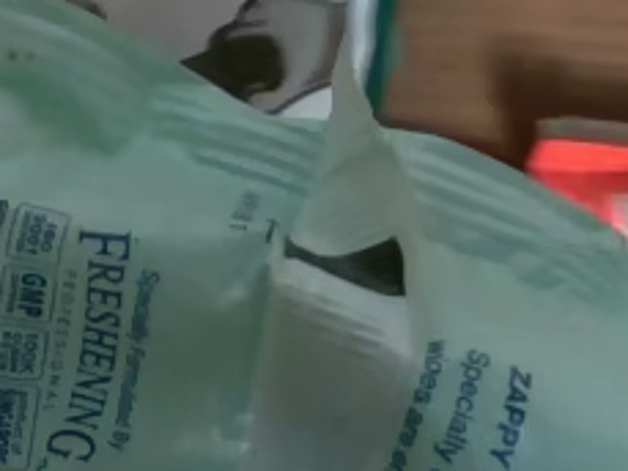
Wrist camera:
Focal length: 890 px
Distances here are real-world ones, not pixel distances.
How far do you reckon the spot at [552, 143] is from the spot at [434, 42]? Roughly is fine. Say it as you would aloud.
Thirty-one millimetres
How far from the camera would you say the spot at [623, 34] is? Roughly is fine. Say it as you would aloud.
One hundred eighty-six millimetres
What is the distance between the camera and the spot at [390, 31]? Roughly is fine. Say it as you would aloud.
One hundred seventy millimetres
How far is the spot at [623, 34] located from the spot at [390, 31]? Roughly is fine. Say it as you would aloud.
Forty-nine millimetres
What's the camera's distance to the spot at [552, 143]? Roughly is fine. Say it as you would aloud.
One hundred fifty-nine millimetres
